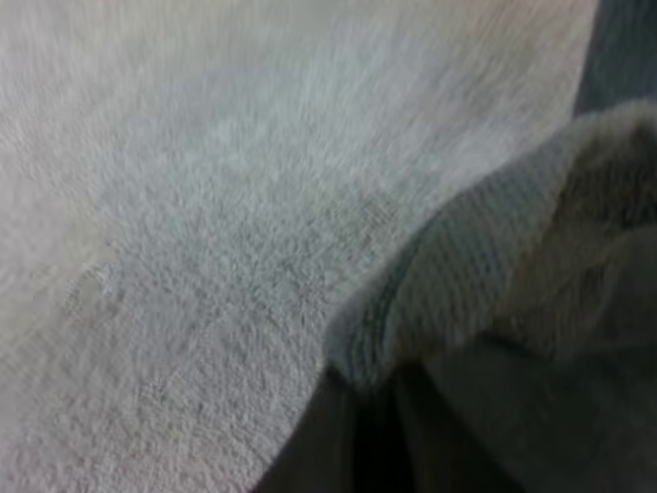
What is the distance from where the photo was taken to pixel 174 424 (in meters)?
0.222

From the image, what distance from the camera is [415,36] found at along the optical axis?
0.276 meters

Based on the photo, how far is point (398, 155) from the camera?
0.844 feet

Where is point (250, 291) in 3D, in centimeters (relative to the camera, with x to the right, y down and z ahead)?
(-3.5, 1.3, 23.7)

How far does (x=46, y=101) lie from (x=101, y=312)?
0.311ft

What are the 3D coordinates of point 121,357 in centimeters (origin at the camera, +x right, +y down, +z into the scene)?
(-8.0, 3.6, 22.8)

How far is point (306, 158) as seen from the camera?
0.256 m

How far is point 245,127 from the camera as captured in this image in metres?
0.259

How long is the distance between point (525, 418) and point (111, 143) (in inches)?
7.41

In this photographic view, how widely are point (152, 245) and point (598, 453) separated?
0.172m

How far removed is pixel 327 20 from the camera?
27.8 centimetres

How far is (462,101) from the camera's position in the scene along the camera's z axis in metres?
0.266

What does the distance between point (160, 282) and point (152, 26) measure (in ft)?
0.382

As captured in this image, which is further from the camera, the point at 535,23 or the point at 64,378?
the point at 535,23

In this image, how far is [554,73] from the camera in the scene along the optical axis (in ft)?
0.891

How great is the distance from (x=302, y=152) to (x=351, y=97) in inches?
1.31

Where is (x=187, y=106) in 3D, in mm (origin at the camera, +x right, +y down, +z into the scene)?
(-64, -63, 262)

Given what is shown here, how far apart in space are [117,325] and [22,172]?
75 mm

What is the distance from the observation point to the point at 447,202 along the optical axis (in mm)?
251
